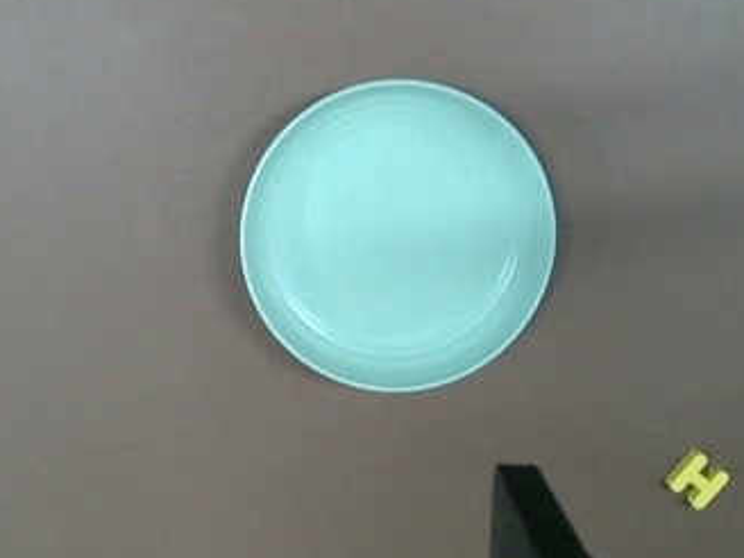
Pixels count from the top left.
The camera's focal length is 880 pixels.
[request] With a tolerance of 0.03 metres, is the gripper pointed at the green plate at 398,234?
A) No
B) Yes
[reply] A
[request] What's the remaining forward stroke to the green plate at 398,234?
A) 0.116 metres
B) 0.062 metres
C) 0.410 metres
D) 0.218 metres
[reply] C
